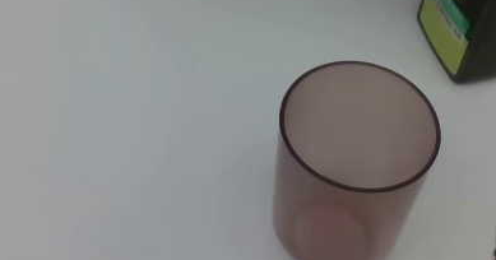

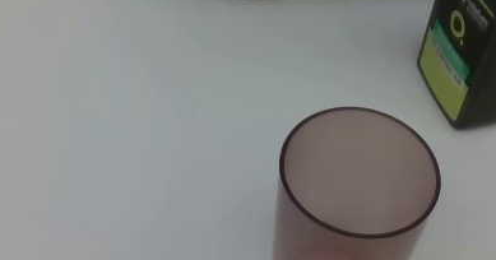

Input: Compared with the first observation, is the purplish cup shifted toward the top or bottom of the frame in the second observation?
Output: Bottom.
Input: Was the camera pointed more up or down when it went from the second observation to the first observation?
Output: Down.
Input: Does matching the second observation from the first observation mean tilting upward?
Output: Yes.
